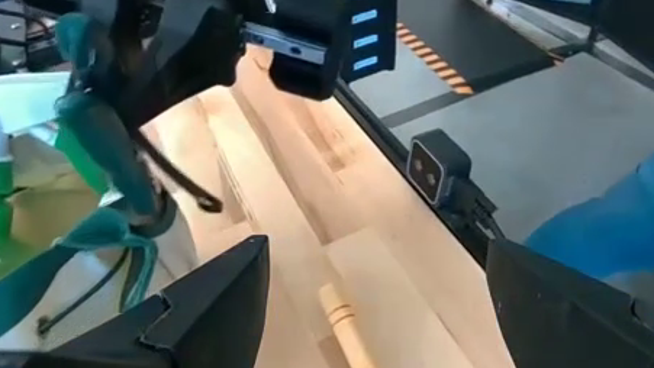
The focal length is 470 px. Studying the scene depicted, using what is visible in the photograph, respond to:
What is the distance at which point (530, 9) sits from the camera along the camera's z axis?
2203 millimetres

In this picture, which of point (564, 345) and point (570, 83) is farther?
point (570, 83)

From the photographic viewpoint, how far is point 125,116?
224 mm

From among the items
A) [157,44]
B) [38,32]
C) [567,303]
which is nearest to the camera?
[567,303]

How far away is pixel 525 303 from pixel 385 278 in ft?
0.936

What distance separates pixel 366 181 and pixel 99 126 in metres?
0.270

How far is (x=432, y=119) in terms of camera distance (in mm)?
1745

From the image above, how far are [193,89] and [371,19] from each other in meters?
0.565

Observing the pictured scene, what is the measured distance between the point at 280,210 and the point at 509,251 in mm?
338

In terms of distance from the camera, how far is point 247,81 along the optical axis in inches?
21.57

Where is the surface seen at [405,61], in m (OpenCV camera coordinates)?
(0.341, -0.533, 2.035)

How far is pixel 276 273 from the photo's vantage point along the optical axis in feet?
1.244

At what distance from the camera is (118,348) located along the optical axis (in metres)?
0.061

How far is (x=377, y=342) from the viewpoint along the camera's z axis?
1.085ft

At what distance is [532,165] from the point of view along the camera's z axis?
152.8cm

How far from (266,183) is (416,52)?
1.791m

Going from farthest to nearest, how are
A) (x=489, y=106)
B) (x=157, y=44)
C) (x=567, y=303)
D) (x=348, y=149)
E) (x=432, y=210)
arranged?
(x=489, y=106)
(x=348, y=149)
(x=432, y=210)
(x=157, y=44)
(x=567, y=303)

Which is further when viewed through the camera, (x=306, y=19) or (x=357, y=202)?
(x=357, y=202)

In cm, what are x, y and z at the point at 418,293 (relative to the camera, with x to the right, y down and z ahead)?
(7.0, 8.3, 35.6)

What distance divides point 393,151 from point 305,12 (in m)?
0.235

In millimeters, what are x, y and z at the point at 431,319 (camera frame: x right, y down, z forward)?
(76, 99, 341)

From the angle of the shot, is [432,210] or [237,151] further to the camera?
[237,151]

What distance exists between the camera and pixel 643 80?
70.35 inches
